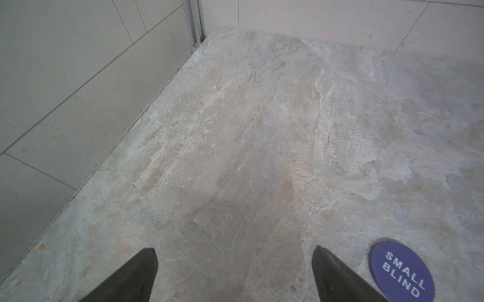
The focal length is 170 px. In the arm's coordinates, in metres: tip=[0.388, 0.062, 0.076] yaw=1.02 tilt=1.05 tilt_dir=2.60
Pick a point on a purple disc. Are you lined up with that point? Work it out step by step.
Purple disc: pixel (400, 273)
Where the gripper would land if lowered vertically: (237, 262)
Offset right in the image ≈ 0.139 m
Offset up in the image ≈ -0.009 m
Image right, in the arm's axes = (cos(yaw), sin(yaw)) = (cos(1.02), sin(1.02)) = (0.523, 0.852)
Image up, in the arm's axes = (-sin(yaw), cos(yaw)) = (-0.852, 0.523)
Move = offset right × image right + offset up × image up = 0.139 × (0.523, 0.852) + (-0.009) × (-0.852, 0.523) = (0.080, 0.114) m
Goal = tip + move = (0.388, 0.062) + (0.080, 0.114) = (0.468, 0.176) m
Distance to move = √(0.080² + 0.114²) = 0.139 m
Lined up (within 0.02 m)? 0.139 ≥ 0.02, so no
